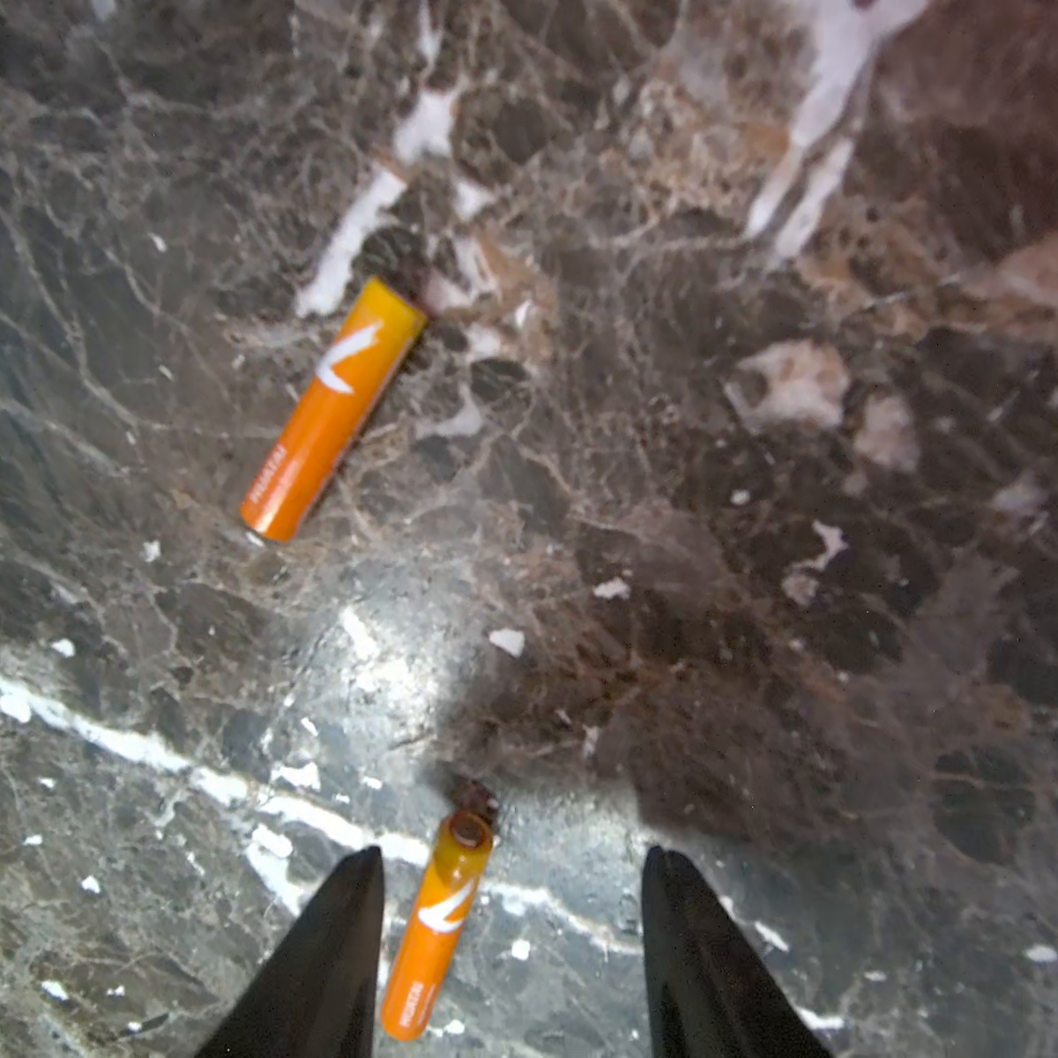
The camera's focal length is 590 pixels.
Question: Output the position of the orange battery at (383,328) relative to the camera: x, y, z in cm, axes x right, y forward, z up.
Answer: -1.9, 8.9, 3.1

